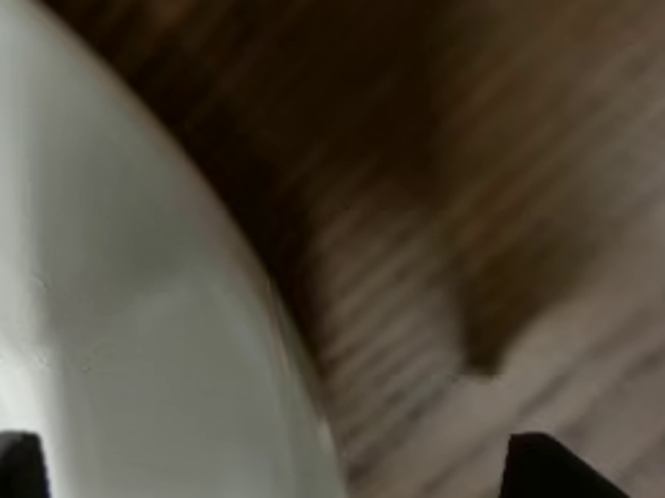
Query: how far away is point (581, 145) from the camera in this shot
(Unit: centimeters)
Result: 9.6 cm.
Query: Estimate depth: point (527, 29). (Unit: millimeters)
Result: Maybe 90 mm.
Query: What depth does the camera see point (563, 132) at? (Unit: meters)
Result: Somewhere near 0.095 m.
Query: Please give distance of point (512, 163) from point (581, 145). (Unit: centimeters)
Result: It comes to 0.8 cm.
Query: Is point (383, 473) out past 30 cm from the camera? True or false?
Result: false
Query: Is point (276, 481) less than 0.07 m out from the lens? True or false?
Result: false
